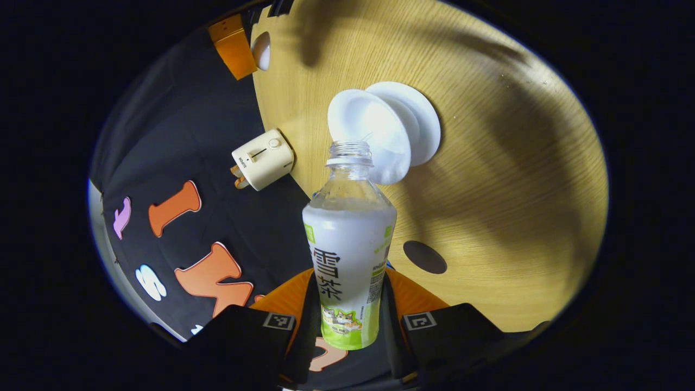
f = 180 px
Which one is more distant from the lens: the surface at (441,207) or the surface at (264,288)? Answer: the surface at (264,288)
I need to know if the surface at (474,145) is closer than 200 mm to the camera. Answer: yes
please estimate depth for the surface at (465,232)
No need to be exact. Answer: 148 mm
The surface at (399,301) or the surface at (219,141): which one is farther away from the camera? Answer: the surface at (219,141)
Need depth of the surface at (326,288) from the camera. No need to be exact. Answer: 97 mm
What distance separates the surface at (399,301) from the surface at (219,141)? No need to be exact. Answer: 810 mm
